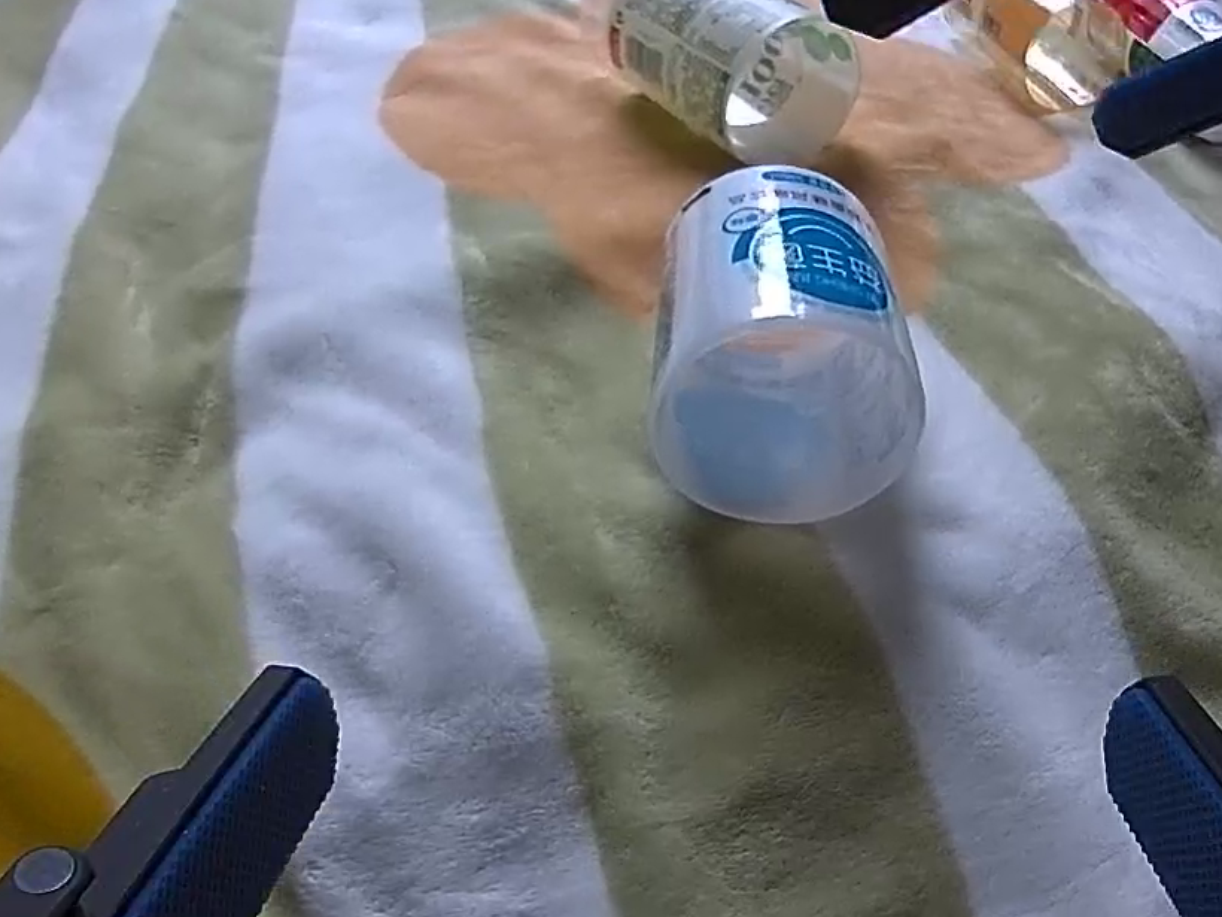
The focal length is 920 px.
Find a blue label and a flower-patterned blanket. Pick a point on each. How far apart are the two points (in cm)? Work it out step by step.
Blue label: pixel (827, 261), depth ≈ 19.7 cm
Flower-patterned blanket: pixel (115, 275), depth ≈ 25.2 cm
Gap in the image plane ≈ 22.4 cm
Depth gap = 25.2 - 19.7 = 5.5 cm
Total distance = sqrt(gap in the image plane^2 + depth gap^2) = sqrt(22.4^2 + 5.5^2) = 23.1 cm
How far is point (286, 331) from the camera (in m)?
0.243
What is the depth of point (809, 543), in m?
0.216
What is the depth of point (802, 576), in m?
0.210
